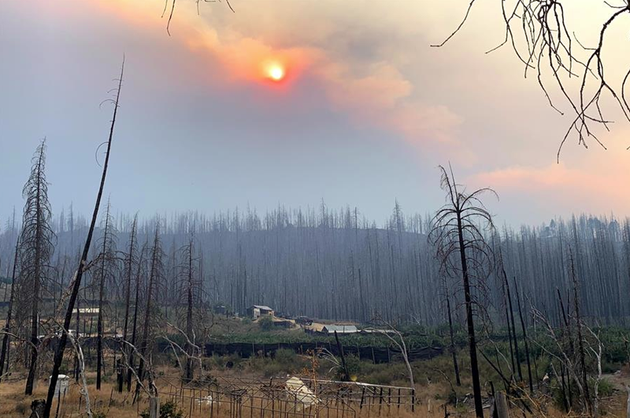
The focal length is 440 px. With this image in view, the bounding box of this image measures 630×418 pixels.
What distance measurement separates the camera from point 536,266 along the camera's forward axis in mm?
54688

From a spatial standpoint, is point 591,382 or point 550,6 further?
point 591,382

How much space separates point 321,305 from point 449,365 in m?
42.2

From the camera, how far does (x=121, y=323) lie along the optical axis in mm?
44906

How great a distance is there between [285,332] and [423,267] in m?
30.1

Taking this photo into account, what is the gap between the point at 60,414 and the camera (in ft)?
42.2

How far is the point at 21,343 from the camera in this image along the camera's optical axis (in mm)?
9664

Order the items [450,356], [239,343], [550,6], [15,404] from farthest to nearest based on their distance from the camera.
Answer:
1. [239,343]
2. [450,356]
3. [15,404]
4. [550,6]

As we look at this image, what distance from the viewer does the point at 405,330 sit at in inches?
1523

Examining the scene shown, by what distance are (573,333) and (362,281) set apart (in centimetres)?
6117

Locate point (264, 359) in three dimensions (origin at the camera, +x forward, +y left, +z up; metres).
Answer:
(29.84, 3.40, -10.20)

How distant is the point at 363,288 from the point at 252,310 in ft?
69.5

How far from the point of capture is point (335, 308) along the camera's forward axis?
63750 mm

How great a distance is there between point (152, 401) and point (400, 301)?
5951 cm

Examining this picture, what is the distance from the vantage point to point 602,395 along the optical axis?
1479cm

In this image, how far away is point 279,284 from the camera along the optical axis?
77.4 meters

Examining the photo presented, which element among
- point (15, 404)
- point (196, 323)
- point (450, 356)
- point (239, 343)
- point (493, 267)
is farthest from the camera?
point (239, 343)

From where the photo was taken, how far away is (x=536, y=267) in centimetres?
5484

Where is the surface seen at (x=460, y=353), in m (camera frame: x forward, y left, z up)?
(28.77, -9.52, -9.47)

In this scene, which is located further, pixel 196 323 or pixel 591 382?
pixel 196 323

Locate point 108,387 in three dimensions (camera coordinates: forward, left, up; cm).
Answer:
(2075, 977, -843)

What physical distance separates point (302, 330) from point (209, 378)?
29.3 metres

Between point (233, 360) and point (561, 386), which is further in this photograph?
point (233, 360)
